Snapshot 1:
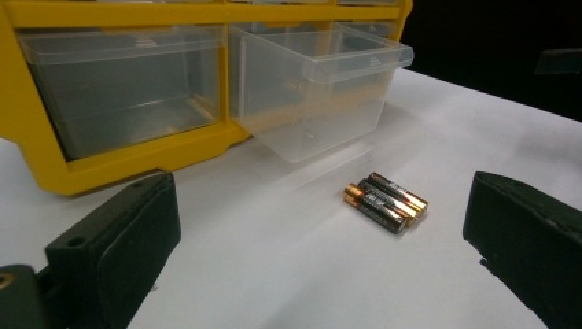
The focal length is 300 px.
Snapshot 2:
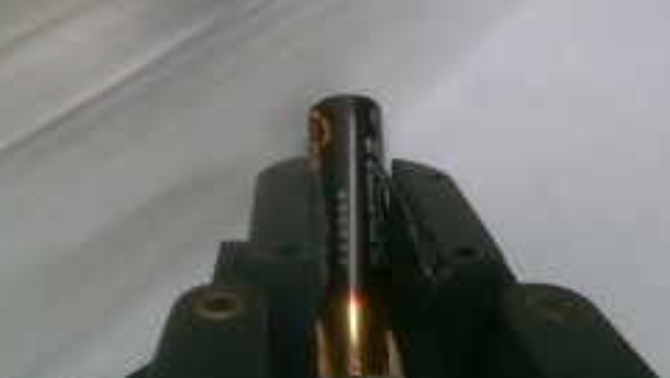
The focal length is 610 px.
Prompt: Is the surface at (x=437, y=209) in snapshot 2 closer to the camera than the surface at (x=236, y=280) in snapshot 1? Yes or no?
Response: yes

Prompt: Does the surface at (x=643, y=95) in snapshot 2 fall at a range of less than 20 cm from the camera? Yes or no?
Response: yes

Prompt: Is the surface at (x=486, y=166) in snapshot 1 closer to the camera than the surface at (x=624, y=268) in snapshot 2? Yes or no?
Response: no

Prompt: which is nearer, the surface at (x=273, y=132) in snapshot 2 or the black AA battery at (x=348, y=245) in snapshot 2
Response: the black AA battery at (x=348, y=245) in snapshot 2

